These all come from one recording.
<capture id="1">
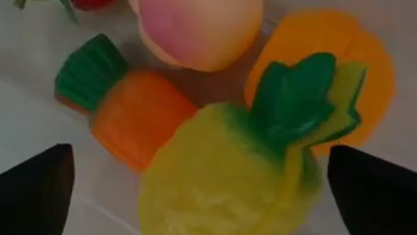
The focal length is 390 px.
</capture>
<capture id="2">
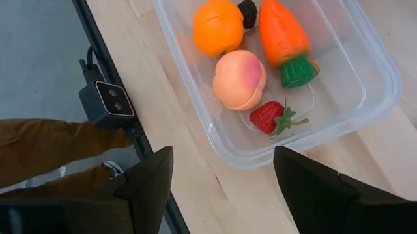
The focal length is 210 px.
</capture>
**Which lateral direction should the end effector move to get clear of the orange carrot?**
left

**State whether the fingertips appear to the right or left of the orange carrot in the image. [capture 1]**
right

